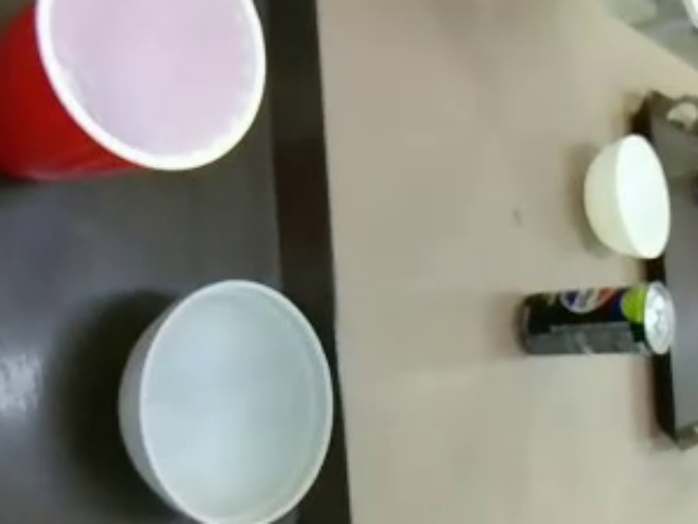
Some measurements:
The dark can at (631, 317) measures 0.048 m across.
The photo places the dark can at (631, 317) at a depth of 0.600 m.
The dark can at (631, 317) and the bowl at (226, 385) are 0.318 m apart.
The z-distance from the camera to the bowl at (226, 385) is 0.426 m.
